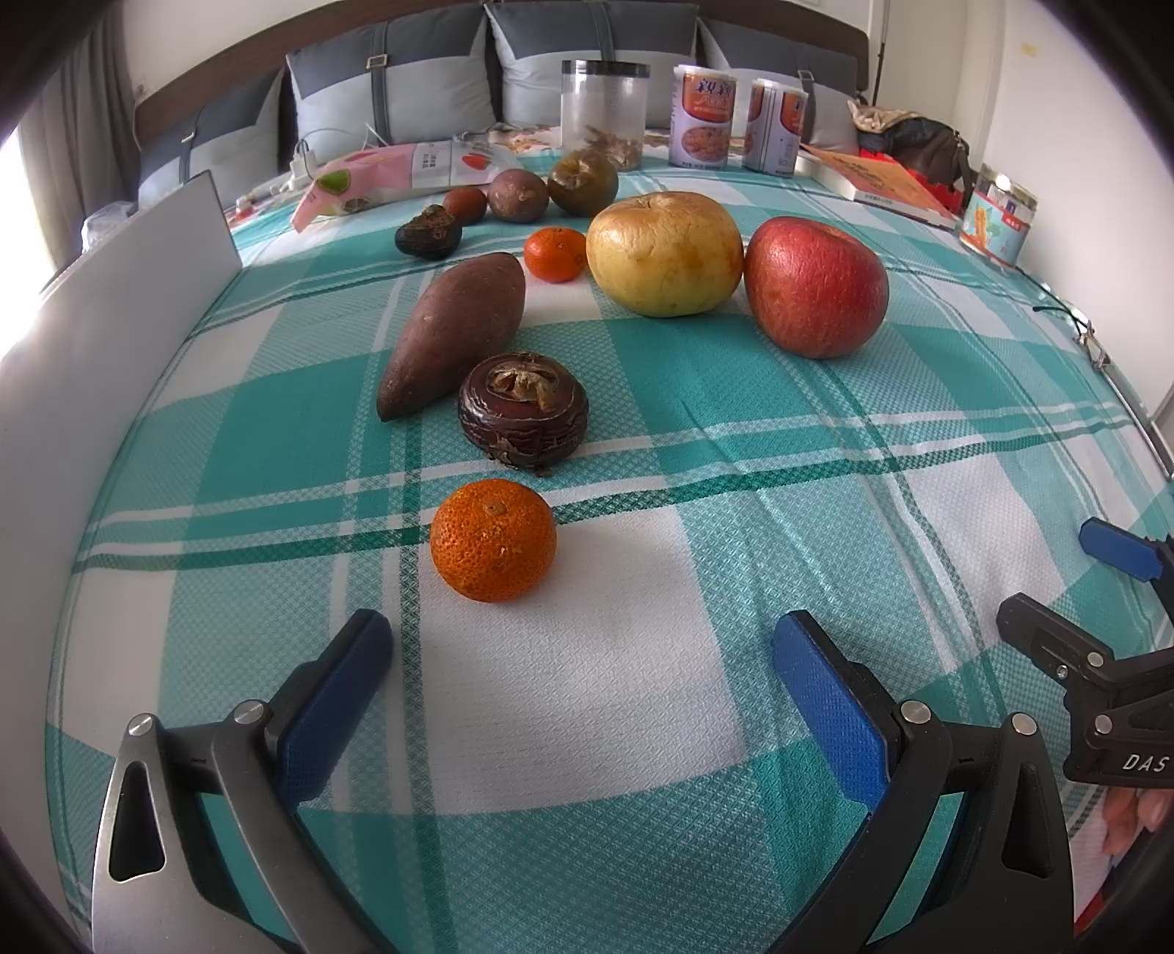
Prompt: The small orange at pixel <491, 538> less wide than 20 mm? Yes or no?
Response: no

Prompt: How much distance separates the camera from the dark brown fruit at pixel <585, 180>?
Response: 24.6 cm.

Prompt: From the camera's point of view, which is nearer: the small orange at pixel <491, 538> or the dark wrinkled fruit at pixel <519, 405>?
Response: I'd say the small orange.

